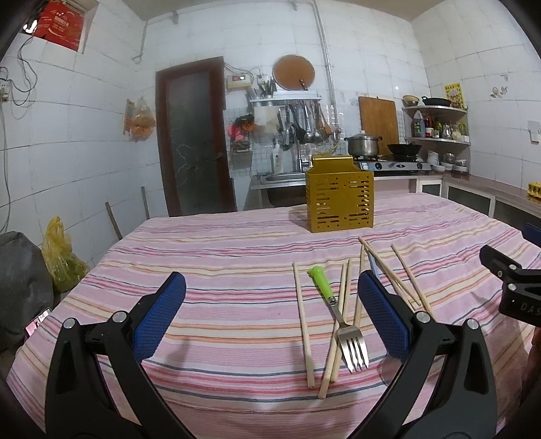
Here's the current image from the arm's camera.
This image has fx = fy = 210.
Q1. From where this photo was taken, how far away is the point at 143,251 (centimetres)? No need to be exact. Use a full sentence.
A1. The depth of the point at 143,251 is 40 cm.

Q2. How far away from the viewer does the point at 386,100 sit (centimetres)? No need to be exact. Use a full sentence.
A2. Along the camera's viewing axis, the point at 386,100 is 160 cm out.

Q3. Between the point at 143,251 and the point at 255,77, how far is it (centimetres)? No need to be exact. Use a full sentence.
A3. The vector from the point at 255,77 to the point at 143,251 has a length of 168 cm.

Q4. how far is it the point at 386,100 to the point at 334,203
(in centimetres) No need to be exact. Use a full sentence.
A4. The direct distance between the point at 386,100 and the point at 334,203 works out to 189 cm.

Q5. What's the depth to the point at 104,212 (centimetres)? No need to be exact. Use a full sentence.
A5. The estimated depth of the point at 104,212 from the camera is 114 cm.

